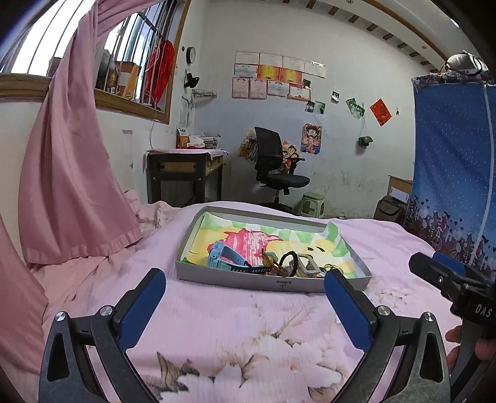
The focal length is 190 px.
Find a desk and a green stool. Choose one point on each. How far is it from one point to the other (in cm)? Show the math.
Desk: at (186, 174), depth ≈ 107.6 cm
Green stool: at (311, 205), depth ≈ 210.0 cm
Difference in the image plane ≈ 112.0 cm
Depth difference = 210.0 - 107.6 = 102.4 cm
Total distance = sqrt(difference in the image plane^2 + depth difference^2) = sqrt(112.0^2 + 102.4^2) = 151.8 cm
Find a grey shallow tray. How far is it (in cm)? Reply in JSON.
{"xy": [272, 284], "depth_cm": 27.1}
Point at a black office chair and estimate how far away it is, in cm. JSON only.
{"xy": [275, 165], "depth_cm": 201.0}
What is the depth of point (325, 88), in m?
1.852
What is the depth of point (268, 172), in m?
1.984
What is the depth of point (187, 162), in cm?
104.8
